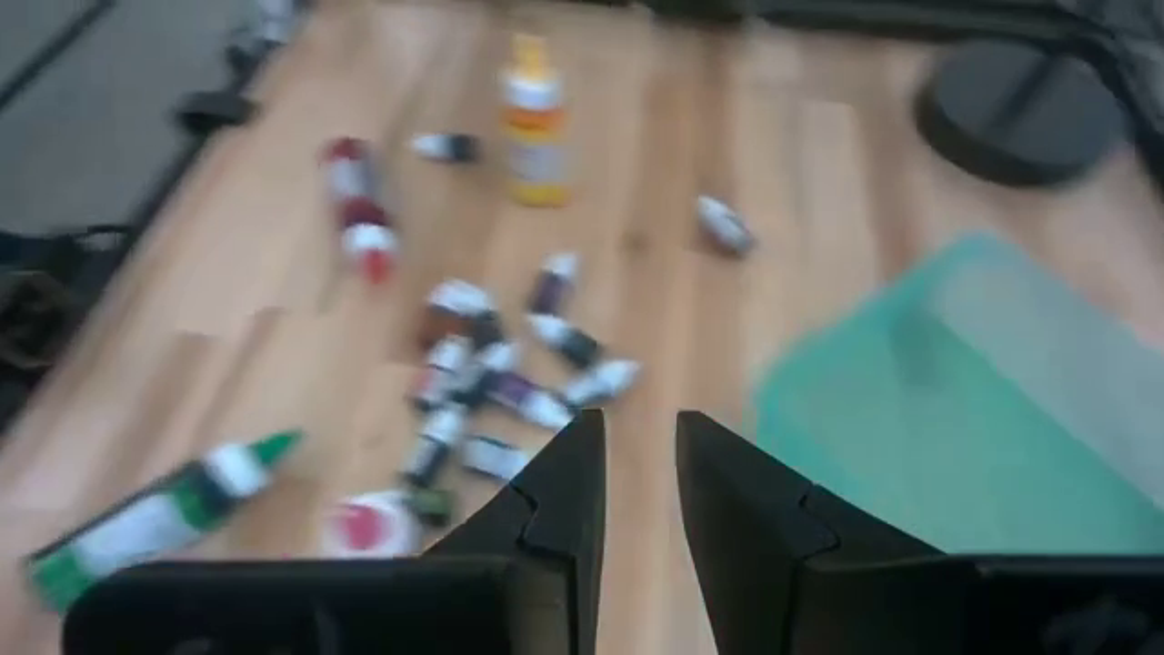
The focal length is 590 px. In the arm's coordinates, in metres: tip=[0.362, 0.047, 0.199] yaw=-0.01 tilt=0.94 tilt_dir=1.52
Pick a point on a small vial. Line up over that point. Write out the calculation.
Small vial: pixel (564, 337)
Going straight down, the gripper lands at: (580, 606)
Offset right in the picture ≈ -0.011 m
Offset up in the picture ≈ 0.142 m
Picture right, in the arm's axes = (cos(yaw), sin(yaw)) = (cos(-0.01), sin(-0.01)) = (1.000, -0.010)
Picture up, in the arm's axes = (-sin(yaw), cos(yaw)) = (0.010, 1.000)
Move = offset right × picture right + offset up × picture up = -0.011 × (1.000, -0.010) + 0.142 × (0.010, 1.000) = (-0.010, 0.142) m
Target = tip + move = (0.362, 0.047) + (-0.010, 0.142) = (0.352, 0.189) m
Distance to move = √((-0.010)² + 0.142²) = 0.142 m
Lined up before the move (within 0.02 m)? 0.142 ≥ 0.02, so no
